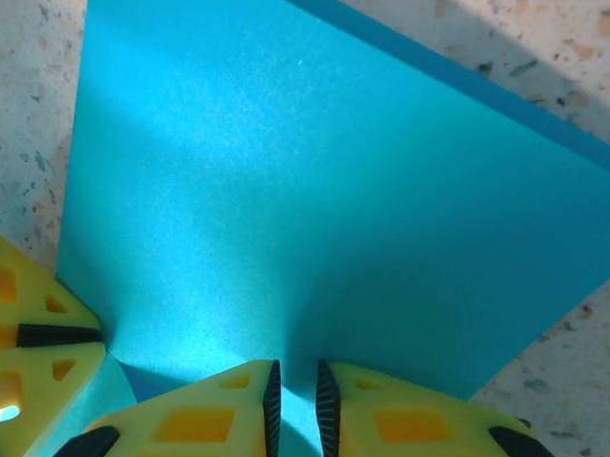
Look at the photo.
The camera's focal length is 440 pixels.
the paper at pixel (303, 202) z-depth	8.0 centimeters
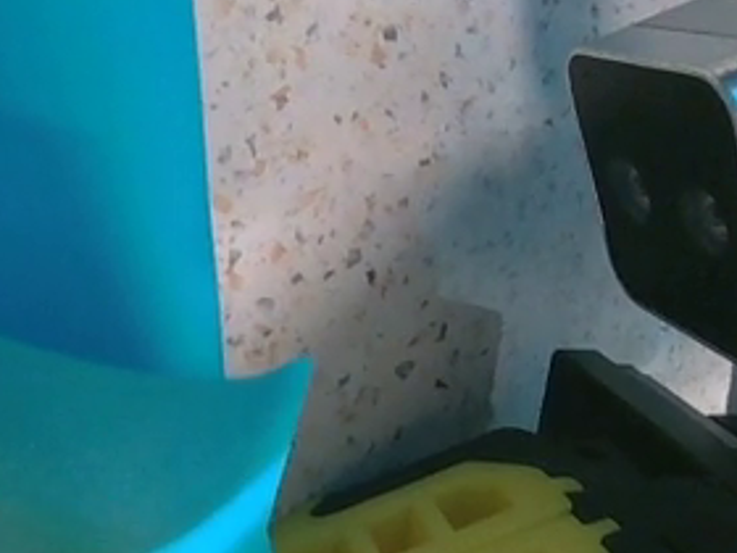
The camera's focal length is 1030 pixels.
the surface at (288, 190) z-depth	13.6 centimeters
